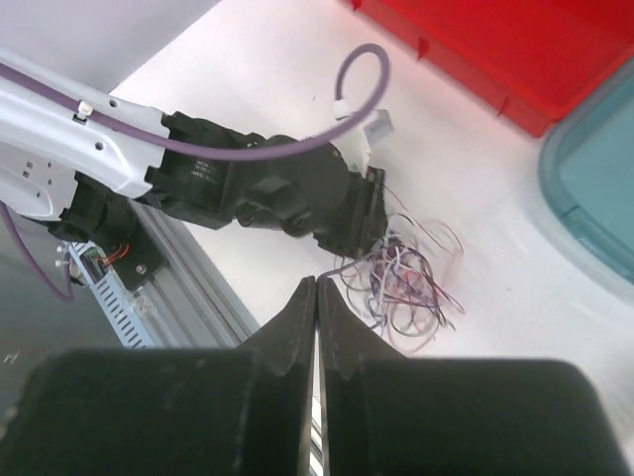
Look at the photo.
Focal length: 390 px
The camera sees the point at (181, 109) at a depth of 0.63 metres.
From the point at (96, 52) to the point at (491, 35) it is 0.67 metres.
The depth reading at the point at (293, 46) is 0.63 metres.
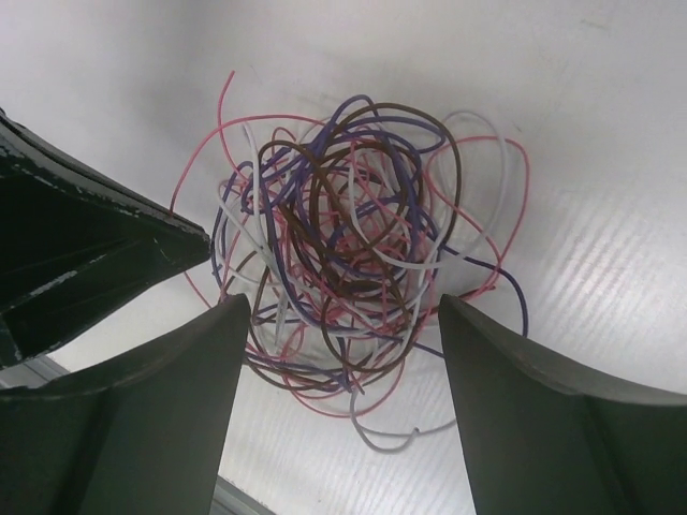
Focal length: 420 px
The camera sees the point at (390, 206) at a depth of 0.18 metres.
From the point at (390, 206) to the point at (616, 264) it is 0.09 metres.
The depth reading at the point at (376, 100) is 0.19 metres.
